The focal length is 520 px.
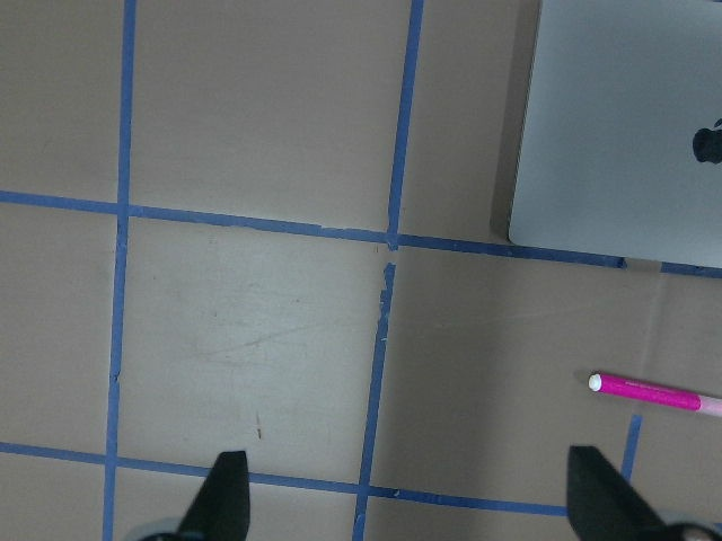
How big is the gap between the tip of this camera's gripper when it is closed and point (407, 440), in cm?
34.4

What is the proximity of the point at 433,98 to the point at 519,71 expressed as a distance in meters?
0.075

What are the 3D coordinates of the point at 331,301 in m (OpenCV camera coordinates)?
(-0.030, 0.026, 0.471)

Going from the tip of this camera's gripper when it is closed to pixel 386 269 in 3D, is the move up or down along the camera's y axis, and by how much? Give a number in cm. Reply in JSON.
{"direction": "up", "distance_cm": 6.0}

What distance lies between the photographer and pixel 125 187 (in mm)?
461

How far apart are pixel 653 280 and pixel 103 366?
1.656ft

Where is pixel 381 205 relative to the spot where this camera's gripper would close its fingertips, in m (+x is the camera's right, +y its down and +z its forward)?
(0.003, -0.116, 0.298)

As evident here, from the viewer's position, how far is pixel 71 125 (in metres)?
0.455

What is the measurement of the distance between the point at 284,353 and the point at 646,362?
1.076ft

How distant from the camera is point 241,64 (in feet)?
1.457

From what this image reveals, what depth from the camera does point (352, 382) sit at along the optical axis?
48.2cm

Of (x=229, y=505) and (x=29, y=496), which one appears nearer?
(x=229, y=505)

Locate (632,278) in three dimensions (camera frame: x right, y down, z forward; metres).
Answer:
(0.237, 0.006, 0.461)

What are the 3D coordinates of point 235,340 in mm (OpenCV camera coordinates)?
(-118, 63, 479)

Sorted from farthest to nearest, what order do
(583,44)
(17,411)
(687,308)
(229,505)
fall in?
(17,411)
(687,308)
(583,44)
(229,505)

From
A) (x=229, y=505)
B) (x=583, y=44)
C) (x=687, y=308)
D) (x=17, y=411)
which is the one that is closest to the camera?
(x=229, y=505)

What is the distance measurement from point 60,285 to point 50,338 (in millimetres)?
52

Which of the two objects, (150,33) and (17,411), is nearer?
(150,33)

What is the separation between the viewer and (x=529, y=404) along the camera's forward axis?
0.480 metres

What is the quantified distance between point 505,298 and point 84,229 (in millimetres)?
382

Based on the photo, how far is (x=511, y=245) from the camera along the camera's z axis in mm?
460

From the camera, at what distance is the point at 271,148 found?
1.488 feet

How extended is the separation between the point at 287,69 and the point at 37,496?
469mm

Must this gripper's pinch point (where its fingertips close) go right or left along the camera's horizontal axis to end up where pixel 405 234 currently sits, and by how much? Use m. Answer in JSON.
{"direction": "right", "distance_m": 0.024}

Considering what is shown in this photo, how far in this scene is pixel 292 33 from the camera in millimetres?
439

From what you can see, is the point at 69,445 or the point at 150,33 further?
the point at 69,445

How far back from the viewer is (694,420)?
47.8 centimetres
